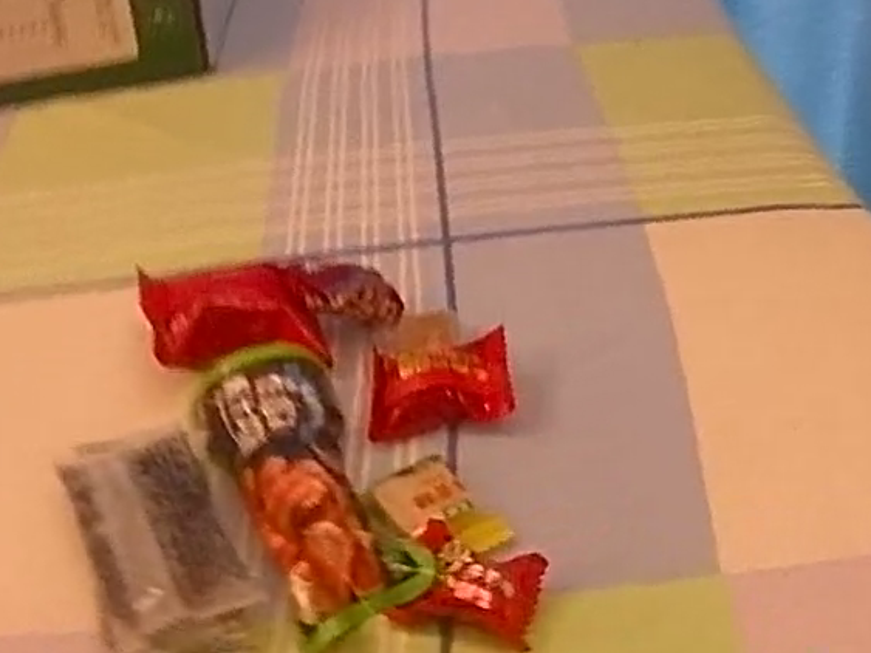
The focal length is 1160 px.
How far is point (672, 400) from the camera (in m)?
0.372
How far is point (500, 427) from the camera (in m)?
0.366
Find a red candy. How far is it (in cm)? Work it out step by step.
Position in the image: (424, 389)
Endpoints: (371, 397), (510, 371)
Size in the image = sqrt((510 - 371)**2 + (397 - 371)**2) = 141 px
Real size ~ 4.4 cm
Depth = focal length * real size / size in the image = 1160 * 4.4 / 141 = 36.2 cm
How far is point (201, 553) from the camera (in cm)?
30.9
